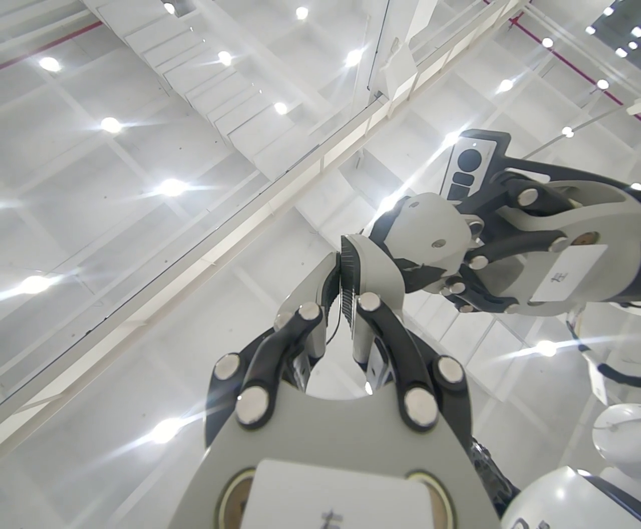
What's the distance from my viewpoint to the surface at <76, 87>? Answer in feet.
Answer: Measured from the camera, the surface at <76, 87> is 9 feet away.
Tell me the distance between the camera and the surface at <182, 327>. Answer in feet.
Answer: Looking through the camera, the surface at <182, 327> is about 9 feet away.
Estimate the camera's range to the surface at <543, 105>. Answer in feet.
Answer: From where the picture was taken, the surface at <543, 105> is about 13 feet away.
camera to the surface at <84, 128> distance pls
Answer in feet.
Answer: The depth of the surface at <84, 128> is 9 feet.
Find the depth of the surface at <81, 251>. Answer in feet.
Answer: The camera sees the surface at <81, 251> at a depth of 8 feet.
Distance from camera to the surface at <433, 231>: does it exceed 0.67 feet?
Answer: No.
